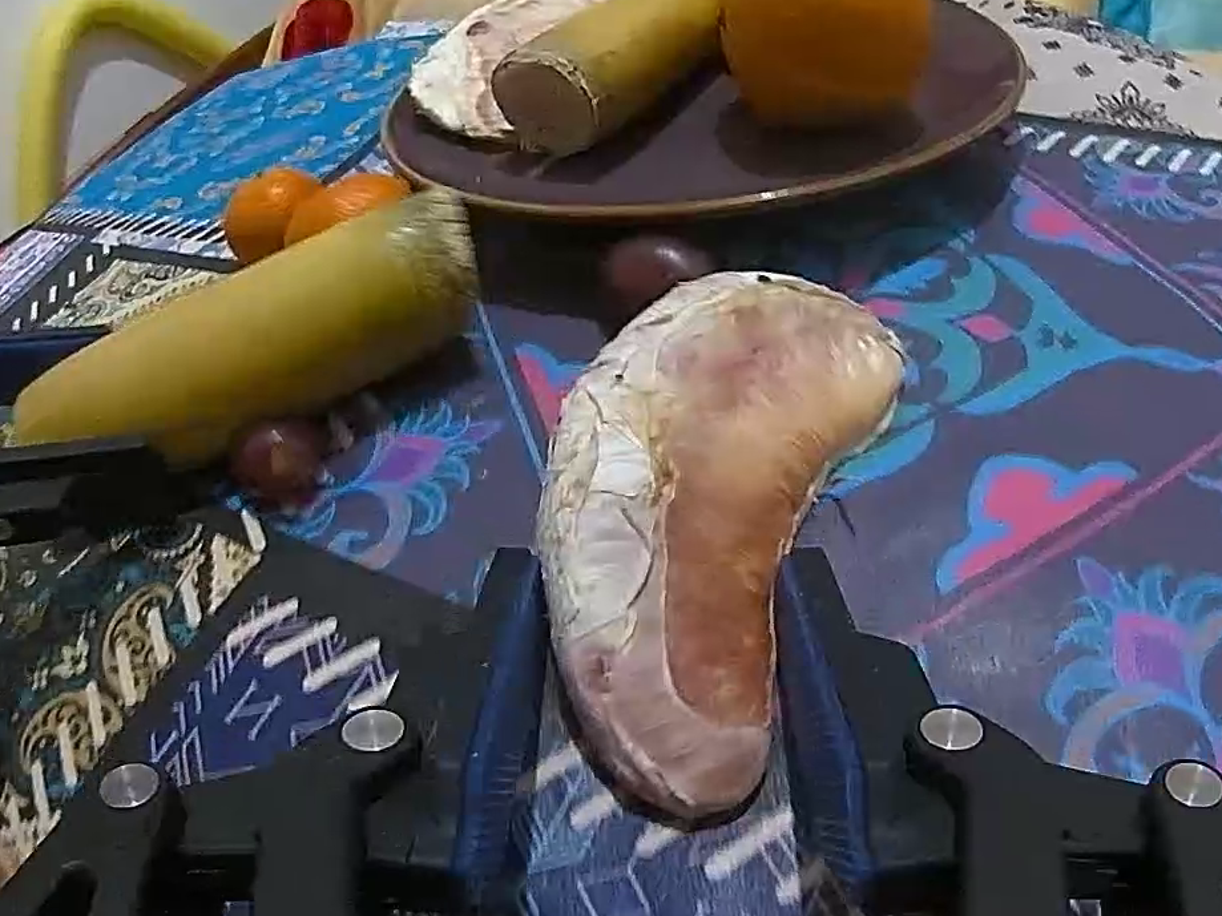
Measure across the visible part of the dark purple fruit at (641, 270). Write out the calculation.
True size ≈ 2.0 cm
Opposite edges: (603, 293), (688, 243)
Apparent size = √((688 - 603)² + (293 - 243)²) = 99 px
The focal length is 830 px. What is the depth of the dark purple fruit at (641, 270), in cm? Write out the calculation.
Depth = focal length × true size / apparent size = 830 × 2.0 / 99 = 16.8 cm
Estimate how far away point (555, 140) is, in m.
0.22
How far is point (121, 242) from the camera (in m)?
0.27
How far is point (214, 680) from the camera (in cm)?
12.2
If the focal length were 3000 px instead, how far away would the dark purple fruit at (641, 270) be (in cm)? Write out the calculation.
Depth = focal length × true size / apparent size = 3000 × 2.0 / 99 = 60.6 cm
